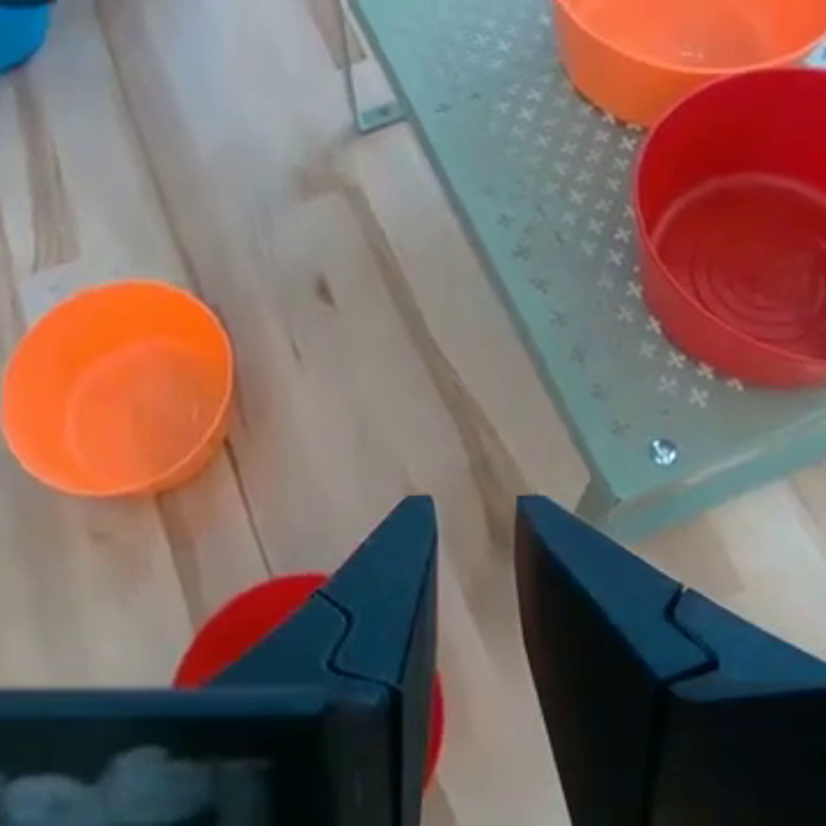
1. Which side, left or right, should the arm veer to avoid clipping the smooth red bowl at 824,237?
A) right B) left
B
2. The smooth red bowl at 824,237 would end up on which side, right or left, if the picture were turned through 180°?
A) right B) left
B
